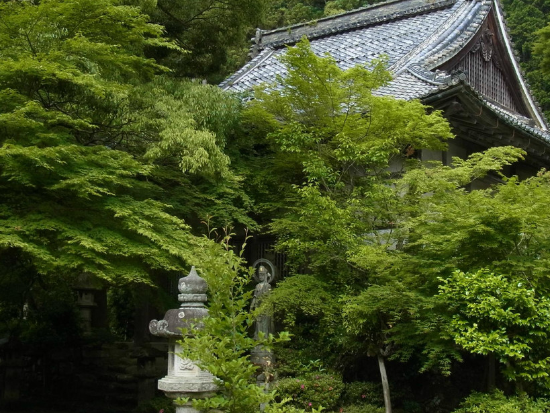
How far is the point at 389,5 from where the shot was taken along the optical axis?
23212mm

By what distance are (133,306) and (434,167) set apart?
476 inches

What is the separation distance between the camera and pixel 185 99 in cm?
1198

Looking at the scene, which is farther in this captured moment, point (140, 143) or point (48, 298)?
point (48, 298)

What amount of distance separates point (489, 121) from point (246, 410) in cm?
1011

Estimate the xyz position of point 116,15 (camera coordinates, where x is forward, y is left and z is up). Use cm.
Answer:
(1024, 237, 286)

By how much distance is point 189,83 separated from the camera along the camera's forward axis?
501 inches

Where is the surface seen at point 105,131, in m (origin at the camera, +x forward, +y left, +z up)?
(11.41, 2.82, 1.25)

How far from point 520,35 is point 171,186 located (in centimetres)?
2768

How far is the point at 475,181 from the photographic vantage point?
16.1 meters

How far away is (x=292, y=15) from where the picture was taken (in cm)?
3534

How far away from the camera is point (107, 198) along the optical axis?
10.1m

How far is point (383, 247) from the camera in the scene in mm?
10998

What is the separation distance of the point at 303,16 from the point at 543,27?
38.6 feet

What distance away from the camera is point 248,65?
67.8 ft

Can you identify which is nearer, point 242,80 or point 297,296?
point 297,296

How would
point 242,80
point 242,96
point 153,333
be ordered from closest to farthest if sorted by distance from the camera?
1. point 153,333
2. point 242,96
3. point 242,80

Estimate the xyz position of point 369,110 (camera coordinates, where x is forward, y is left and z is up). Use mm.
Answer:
(12680, -1761, 1792)

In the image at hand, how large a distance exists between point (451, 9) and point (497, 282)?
1361 cm

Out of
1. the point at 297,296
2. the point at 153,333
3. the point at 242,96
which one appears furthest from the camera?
the point at 242,96

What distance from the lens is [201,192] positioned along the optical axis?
496 inches

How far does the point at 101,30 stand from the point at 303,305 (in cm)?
547

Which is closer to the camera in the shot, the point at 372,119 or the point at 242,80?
the point at 372,119
